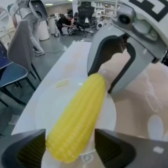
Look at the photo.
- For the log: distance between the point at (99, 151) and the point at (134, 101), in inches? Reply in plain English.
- The distance separating the point at (99, 151) and the point at (134, 101) is roughly 5.4 in.
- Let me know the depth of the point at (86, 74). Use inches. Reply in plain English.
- The point at (86, 74) appears at a camera distance of 7.8 in.
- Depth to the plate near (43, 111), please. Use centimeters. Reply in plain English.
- Measured from the camera, the plate near (43, 111) is 12.2 cm away.
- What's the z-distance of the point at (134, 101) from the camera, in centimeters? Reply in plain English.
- The depth of the point at (134, 101) is 15.6 cm.
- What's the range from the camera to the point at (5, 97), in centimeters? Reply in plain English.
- The camera is separated from the point at (5, 97) by 76.3 cm.
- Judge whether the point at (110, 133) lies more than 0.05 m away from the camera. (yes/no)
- Yes.
